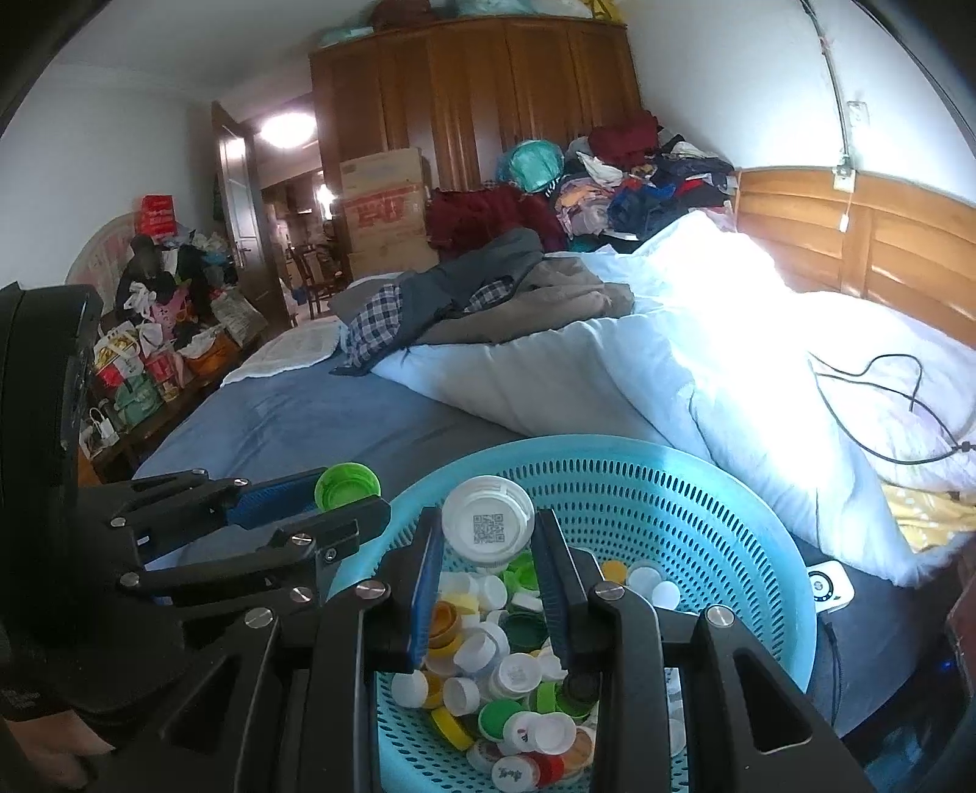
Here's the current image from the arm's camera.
Question: Compare the depth of the white plastic bottle cap seen at x=486, y=516 and the light blue basket. Which is farther?
Answer: the light blue basket

Question: For my lab report, what is the width of the white plastic bottle cap seen at x=486, y=516?
Answer: 3.0 centimetres

